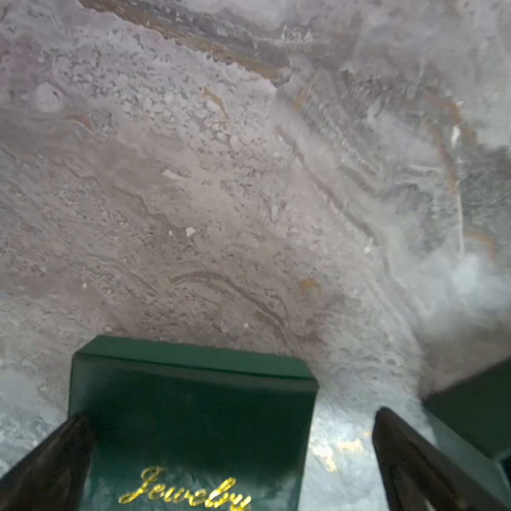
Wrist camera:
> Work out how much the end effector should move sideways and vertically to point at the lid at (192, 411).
0.5in to the left and 0.3in up
